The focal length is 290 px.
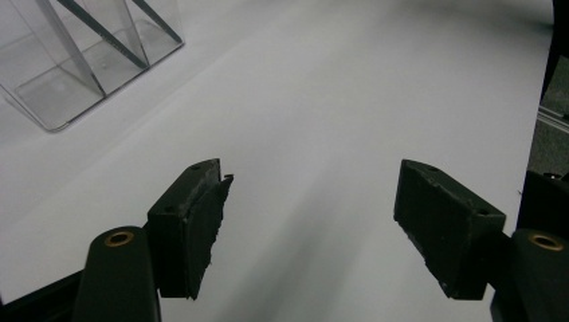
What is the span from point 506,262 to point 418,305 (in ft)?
0.362

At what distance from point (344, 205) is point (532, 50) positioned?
0.916 feet

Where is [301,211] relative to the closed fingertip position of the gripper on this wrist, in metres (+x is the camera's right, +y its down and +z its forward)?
(0.001, 0.024, 0.067)

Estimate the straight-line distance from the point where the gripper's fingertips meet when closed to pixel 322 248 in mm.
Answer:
72

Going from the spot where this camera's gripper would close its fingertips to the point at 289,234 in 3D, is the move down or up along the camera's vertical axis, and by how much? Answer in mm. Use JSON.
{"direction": "down", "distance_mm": 36}

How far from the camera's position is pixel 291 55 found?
25.7cm

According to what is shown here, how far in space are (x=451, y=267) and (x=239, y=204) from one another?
0.127 m

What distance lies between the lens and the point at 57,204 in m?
0.170

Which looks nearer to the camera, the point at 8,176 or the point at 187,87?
the point at 8,176

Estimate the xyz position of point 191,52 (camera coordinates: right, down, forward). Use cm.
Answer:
(-8.0, -9.2, 24.8)

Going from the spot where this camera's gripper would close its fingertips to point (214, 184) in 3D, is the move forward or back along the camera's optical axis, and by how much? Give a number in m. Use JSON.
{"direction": "back", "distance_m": 0.018}

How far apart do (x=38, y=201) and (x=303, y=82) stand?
0.645 ft

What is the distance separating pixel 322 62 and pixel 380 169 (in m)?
0.112

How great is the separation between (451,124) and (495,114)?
45 mm

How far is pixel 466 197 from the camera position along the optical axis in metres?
0.074

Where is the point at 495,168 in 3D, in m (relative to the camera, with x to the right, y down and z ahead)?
(0.154, 0.005, 0.211)

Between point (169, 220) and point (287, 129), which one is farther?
point (287, 129)

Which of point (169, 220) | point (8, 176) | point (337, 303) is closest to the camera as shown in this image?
point (169, 220)

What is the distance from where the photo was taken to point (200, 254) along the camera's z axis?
8.0 cm

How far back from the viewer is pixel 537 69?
0.279m

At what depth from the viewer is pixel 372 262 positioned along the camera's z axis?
16.8 centimetres

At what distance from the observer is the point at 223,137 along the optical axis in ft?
0.673

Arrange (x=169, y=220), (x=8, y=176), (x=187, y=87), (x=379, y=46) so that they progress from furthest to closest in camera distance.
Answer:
(x=379, y=46) > (x=187, y=87) > (x=8, y=176) > (x=169, y=220)

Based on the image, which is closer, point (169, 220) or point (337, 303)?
point (169, 220)

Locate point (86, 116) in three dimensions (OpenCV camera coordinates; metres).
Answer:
(-0.140, -0.032, 0.205)

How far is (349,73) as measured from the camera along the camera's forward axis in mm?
252

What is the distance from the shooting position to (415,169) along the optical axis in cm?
9.1
